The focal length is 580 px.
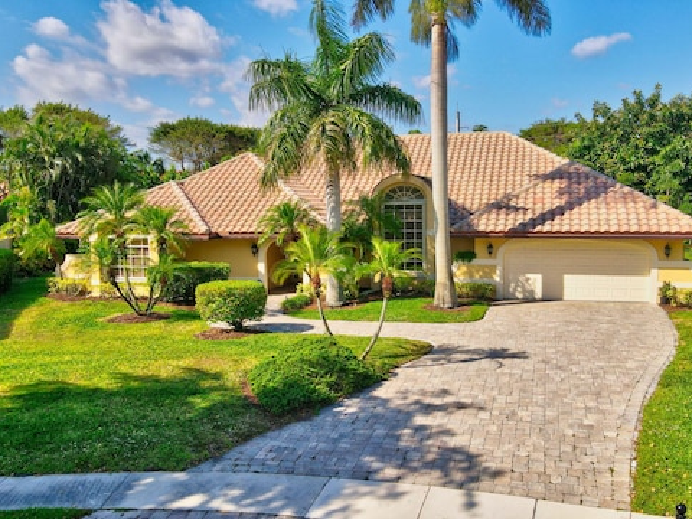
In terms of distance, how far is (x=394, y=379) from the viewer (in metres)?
10.5

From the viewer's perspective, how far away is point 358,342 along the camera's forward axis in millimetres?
13391

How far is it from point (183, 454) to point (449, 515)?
3478 millimetres

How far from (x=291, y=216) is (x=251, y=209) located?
4.10 metres

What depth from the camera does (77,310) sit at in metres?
18.3

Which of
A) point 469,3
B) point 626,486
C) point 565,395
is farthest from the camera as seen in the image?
point 469,3

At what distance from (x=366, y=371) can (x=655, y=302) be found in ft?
39.2

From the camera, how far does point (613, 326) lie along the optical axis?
14.5 m

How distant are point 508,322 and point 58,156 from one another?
2372cm

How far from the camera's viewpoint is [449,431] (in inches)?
315

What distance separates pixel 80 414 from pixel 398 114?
11946mm

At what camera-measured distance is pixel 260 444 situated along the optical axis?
308 inches

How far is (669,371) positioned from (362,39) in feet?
38.1

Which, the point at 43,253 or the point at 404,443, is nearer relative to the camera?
the point at 404,443

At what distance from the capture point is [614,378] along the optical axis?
10.2 meters

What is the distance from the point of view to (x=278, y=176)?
17.0 metres

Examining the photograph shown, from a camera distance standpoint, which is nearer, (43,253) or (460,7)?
(460,7)

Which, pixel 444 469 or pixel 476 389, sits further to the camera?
pixel 476 389

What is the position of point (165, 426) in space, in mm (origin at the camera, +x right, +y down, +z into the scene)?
(-2545, 2356, 8388)

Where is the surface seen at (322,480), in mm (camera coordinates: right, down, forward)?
(-267, 2554, 6704)

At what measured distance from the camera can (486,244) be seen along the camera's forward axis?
1920 cm

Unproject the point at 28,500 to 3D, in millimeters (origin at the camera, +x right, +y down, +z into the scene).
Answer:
(-3388, 2586, 6458)

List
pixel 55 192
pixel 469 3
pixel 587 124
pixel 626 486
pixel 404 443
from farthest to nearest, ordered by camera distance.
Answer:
1. pixel 587 124
2. pixel 55 192
3. pixel 469 3
4. pixel 404 443
5. pixel 626 486
